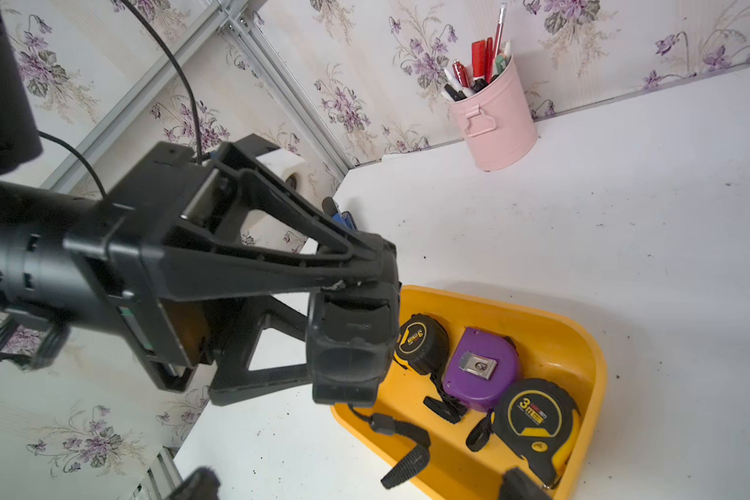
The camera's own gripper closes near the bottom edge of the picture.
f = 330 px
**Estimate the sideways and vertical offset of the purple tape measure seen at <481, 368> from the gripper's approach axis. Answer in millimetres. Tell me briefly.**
Go 122 millimetres to the right and 110 millimetres down.

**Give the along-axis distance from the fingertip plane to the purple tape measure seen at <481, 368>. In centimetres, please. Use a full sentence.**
The remaining forward travel before the fingers are even with the purple tape measure seen at <481, 368> is 19.2 centimetres.

